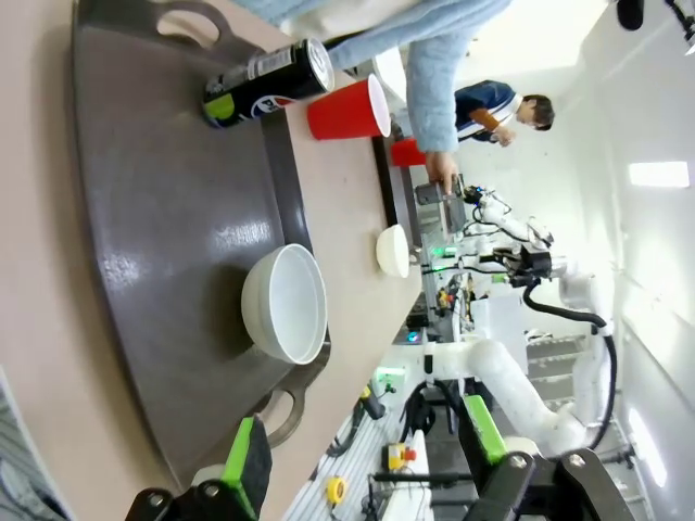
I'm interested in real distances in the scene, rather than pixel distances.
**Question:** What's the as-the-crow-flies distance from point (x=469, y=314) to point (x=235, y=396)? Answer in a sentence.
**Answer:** My estimate is 303 centimetres.

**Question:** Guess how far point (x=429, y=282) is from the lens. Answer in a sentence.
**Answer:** Point (x=429, y=282) sits about 268 centimetres away.

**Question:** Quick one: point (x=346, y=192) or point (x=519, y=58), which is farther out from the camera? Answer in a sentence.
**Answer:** It's point (x=519, y=58).

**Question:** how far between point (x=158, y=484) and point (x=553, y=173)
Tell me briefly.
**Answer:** roughly 528 centimetres

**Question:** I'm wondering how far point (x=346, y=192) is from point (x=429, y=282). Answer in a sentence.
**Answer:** I'd say 208 centimetres.

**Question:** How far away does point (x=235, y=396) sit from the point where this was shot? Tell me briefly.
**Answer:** Approximately 33 centimetres.

